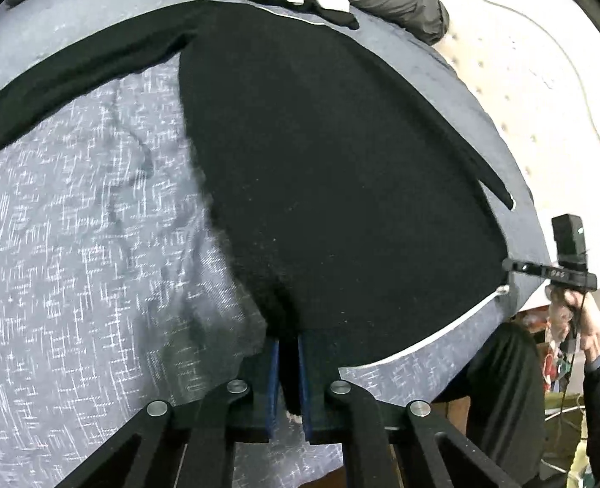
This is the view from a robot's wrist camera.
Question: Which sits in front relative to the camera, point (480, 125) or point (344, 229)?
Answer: point (344, 229)

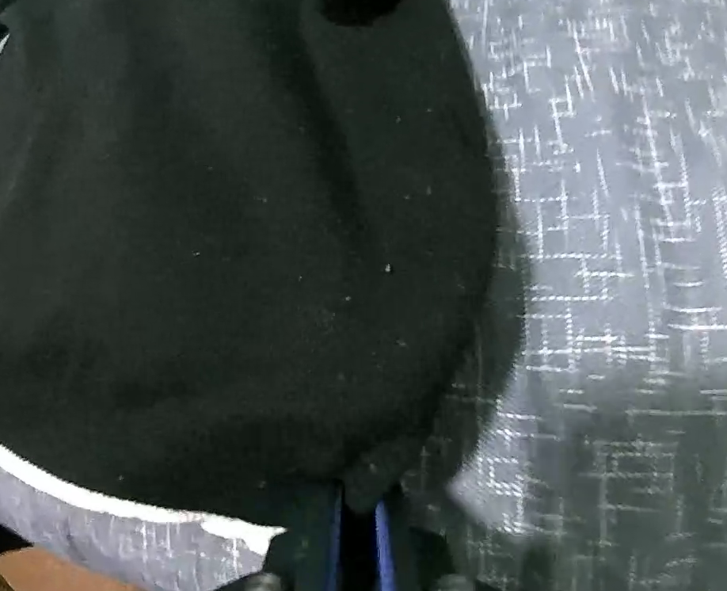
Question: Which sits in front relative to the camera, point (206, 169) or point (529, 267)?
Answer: point (529, 267)

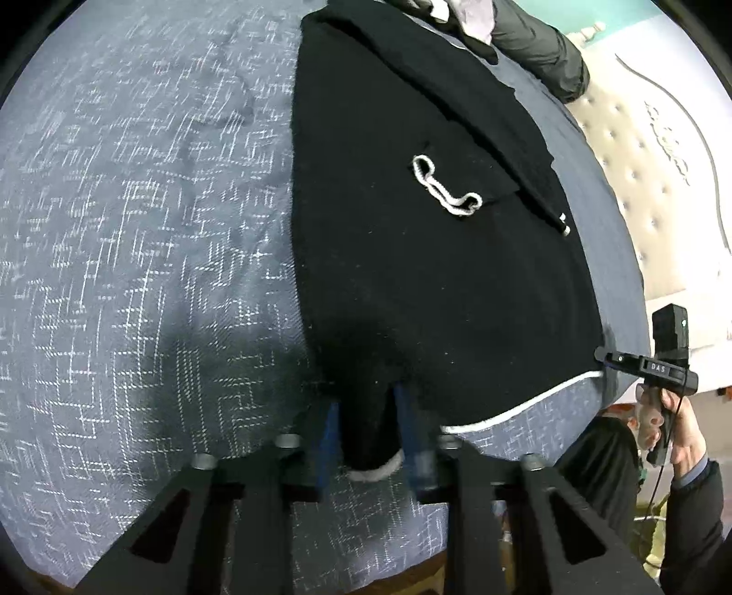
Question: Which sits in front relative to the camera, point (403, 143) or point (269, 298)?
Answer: point (269, 298)

